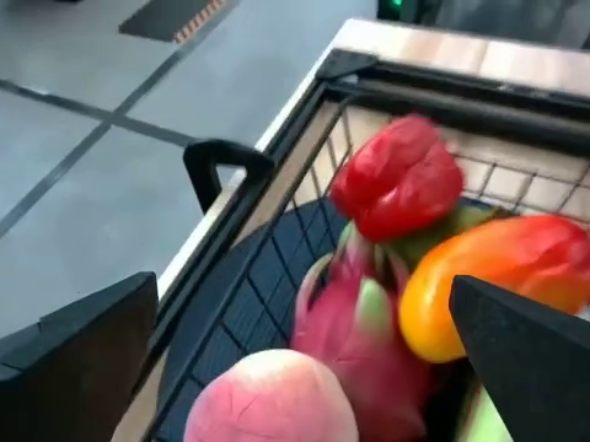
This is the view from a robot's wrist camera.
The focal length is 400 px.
Prompt: Figure out whether the dragon fruit at column 354, row 322 or the point at column 559, row 59 is nearer the camera.
(1) the dragon fruit at column 354, row 322
(2) the point at column 559, row 59
Response: 1

Prompt: Check which of the point at column 363, row 128 and the point at column 3, row 57 is farther from the camera.
(1) the point at column 363, row 128
(2) the point at column 3, row 57
Response: 2

Prompt: Guess how far the point at column 71, row 219 is from the lens.
(1) 1524 millimetres
(2) 872 millimetres
(3) 2663 millimetres
(4) 4655 millimetres
Response: 1

